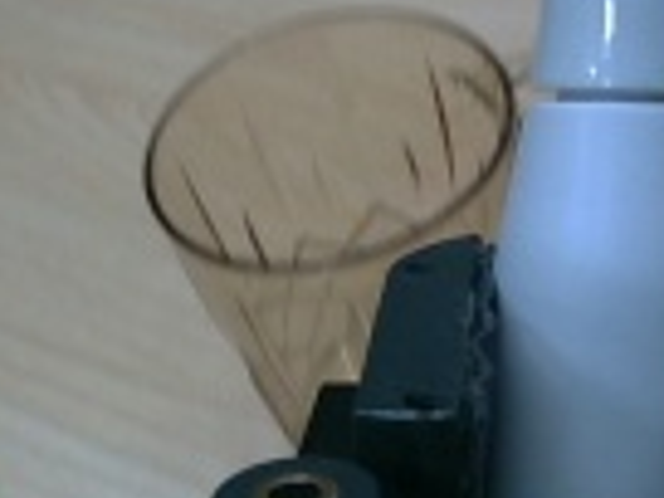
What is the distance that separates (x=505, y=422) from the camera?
93 mm

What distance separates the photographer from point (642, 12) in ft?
0.291

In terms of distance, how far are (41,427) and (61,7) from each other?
22.0 centimetres

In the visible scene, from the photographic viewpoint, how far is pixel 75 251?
368 millimetres

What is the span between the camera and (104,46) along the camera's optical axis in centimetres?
44.8

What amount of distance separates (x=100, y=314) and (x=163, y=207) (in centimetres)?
12.9

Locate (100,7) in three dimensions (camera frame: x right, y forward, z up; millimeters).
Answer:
(-94, 468, 101)

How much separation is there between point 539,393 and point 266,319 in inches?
5.19

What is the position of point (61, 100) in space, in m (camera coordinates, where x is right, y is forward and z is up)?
(-0.101, 0.429, 0.057)

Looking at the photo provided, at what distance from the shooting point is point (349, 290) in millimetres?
205

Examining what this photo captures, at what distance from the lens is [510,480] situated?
9.3 centimetres

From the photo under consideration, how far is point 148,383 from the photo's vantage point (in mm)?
321

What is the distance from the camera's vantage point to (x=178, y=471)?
0.297 m

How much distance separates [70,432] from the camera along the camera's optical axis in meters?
0.316

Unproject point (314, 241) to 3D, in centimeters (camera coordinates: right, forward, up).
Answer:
(-0.3, 26.9, 0.2)
